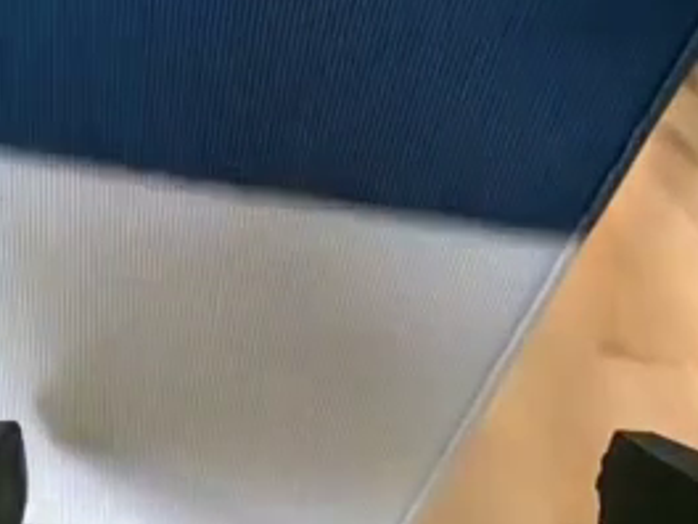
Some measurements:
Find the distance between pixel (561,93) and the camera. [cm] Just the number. 9.2
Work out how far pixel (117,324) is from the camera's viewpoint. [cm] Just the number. 10.6
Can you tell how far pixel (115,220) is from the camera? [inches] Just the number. 3.8
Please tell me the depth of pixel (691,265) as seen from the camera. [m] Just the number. 0.488
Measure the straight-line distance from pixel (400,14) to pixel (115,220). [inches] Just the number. 1.5
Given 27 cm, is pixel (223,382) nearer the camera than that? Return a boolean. true
